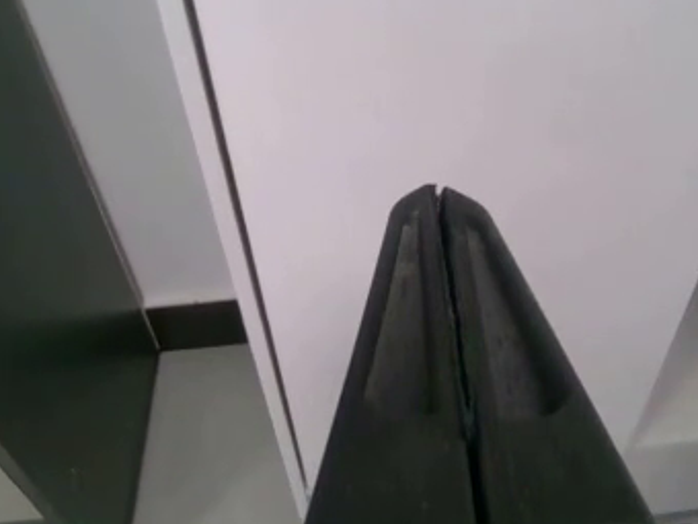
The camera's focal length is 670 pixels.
- Verify: the spot at column 222, row 494 has smaller depth from the camera than the spot at column 144, row 15. Answer in JSON.
- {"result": false}
- Estimate the camera's range to the spot at column 364, row 206. Give it in metres. Answer in JSON.
- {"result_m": 0.33}
- I need to know if the spot at column 76, row 438 is closer than 0.38 m to the camera. Answer in JSON.
- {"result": false}
- Estimate the camera's range to the spot at column 368, row 165. Give it in metres. Answer in JSON.
- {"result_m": 0.31}
- Depth reading at the spot at column 157, row 140? Give it in metres. Answer in JSON.
- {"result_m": 0.62}
- From the camera, how far is the spot at column 54, row 161? Give it in metres. Answer in JSON.
- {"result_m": 0.57}
- Distance, the spot at column 144, row 15 to the spot at column 54, row 161? Give it in metres. Answer in JSON.
- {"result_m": 0.14}
